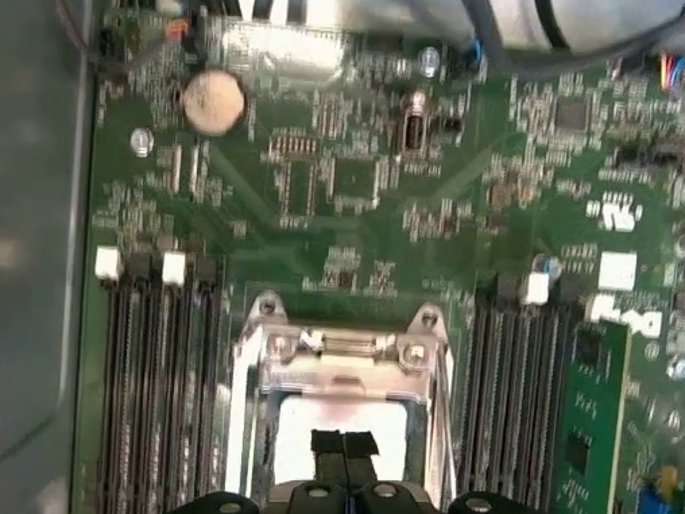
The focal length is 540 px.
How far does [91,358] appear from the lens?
17.7cm

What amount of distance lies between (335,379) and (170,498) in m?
0.071

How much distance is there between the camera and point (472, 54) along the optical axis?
0.168 metres

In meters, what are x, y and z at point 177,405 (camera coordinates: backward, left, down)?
(-0.181, 0.057, 0.051)

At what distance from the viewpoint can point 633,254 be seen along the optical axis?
0.196 meters

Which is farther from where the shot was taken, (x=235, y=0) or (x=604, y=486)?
(x=235, y=0)

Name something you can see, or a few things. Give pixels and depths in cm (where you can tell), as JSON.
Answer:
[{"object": "cpu", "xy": [340, 421]}, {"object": "green motherboard", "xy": [353, 189], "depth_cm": 18.5}]

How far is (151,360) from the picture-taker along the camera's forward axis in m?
0.179

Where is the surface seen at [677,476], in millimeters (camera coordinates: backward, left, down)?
(-189, -115, 76)

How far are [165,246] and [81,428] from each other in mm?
69

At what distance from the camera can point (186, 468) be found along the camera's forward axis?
183 millimetres

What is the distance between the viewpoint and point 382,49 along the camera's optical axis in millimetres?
183

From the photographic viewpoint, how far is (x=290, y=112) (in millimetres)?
181

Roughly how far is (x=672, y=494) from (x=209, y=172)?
19.5 centimetres

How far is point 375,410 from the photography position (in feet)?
0.595

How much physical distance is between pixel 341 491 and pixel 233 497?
0.078ft

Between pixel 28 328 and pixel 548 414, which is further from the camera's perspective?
pixel 548 414
